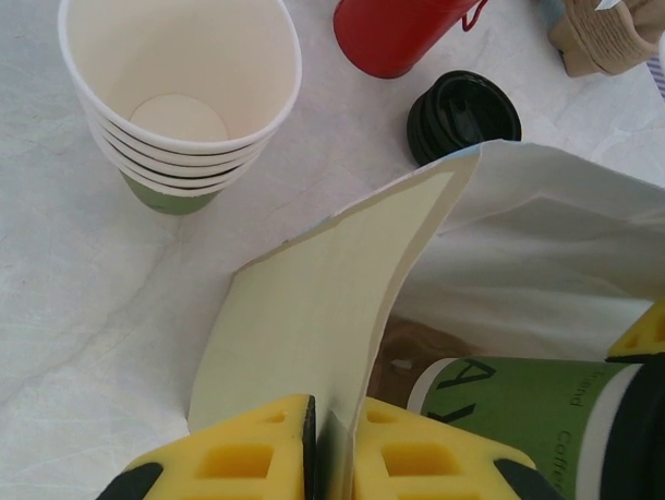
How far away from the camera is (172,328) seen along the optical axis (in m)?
0.30

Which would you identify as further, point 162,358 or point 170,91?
point 162,358

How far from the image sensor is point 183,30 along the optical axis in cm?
19.8

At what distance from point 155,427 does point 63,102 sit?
0.776 ft

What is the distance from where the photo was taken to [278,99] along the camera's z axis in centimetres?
18.5

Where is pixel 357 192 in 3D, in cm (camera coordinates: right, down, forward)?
(2.1, -5.0, 37.6)

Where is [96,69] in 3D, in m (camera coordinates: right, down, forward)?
(-0.096, -0.073, 0.170)

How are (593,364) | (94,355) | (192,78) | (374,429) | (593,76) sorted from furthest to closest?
(593,76) → (94,355) → (192,78) → (593,364) → (374,429)

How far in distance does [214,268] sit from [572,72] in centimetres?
46.2

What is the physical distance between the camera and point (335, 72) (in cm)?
38.6

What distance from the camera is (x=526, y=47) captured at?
486 mm

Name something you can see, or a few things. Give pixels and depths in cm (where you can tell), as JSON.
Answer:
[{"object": "loose black lid", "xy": [463, 114], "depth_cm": 37.7}, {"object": "worktop", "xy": [47, 297], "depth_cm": 27.5}, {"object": "white paper bag", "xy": [329, 308]}, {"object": "red mug", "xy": [401, 31], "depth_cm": 34.4}]

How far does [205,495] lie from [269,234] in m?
0.29

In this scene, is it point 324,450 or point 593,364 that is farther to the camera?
point 593,364

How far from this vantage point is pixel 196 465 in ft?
0.20

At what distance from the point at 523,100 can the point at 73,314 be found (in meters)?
0.47

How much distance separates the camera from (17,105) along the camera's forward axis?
286mm

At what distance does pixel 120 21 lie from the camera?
171 mm
